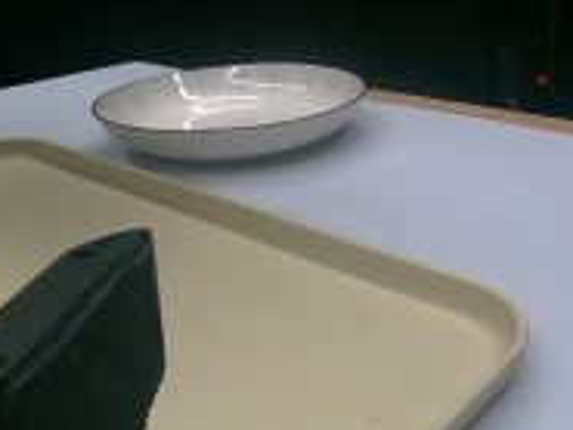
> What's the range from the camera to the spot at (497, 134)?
The depth is 43.1cm.
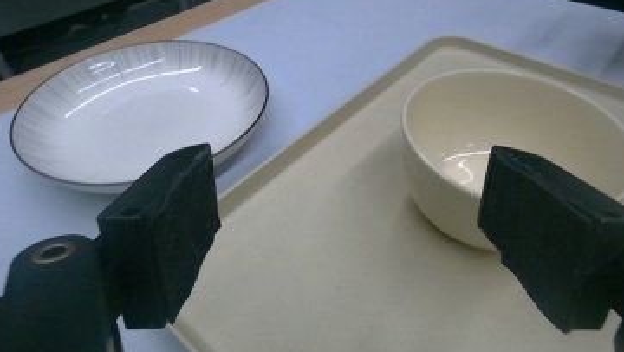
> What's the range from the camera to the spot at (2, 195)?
The depth is 26.4cm.
